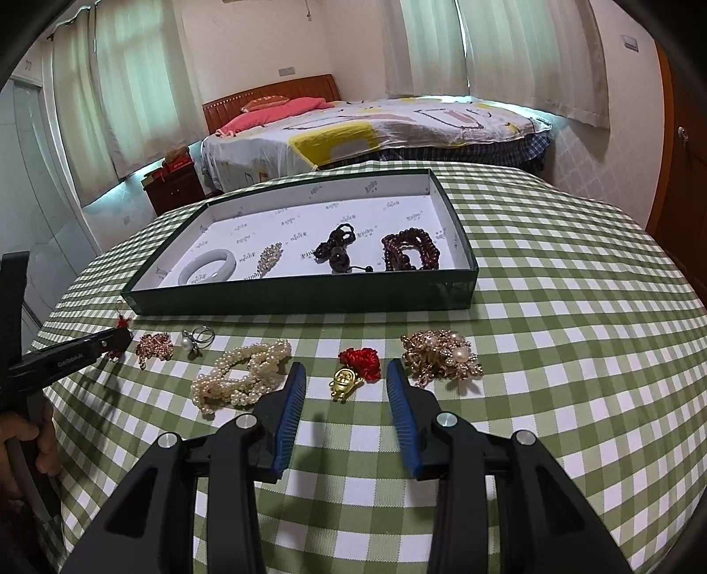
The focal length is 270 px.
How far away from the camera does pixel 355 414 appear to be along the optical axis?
0.14 metres

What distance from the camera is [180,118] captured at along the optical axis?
1589mm

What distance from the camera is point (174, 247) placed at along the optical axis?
0.30 meters

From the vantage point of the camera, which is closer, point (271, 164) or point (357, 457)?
point (357, 457)

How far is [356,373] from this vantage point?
150 mm

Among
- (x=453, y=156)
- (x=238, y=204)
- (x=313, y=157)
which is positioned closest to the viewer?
(x=238, y=204)

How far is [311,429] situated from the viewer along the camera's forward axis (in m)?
0.13

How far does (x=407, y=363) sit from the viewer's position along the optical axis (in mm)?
148

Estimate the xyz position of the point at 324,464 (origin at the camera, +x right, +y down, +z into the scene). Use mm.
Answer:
(-10, 80, 118)

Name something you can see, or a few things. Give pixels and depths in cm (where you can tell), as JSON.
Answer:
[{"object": "gold figure pendant", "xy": [354, 375], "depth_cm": 14.7}, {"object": "pale jade bangle", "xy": [208, 270]}, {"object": "cream twisted pearl bracelet", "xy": [241, 375]}, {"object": "small gold rhinestone clip", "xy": [270, 256], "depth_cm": 25.9}, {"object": "large round bead", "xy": [338, 250], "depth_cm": 22.3}]

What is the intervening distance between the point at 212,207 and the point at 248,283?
267 mm

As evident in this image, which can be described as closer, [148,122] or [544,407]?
[544,407]

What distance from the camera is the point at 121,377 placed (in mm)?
177

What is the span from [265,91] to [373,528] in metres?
2.87

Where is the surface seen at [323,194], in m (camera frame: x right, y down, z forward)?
(-0.028, -0.144, 0.335)

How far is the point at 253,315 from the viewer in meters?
0.20

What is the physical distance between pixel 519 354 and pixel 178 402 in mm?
227

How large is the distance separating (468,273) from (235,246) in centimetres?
25.6
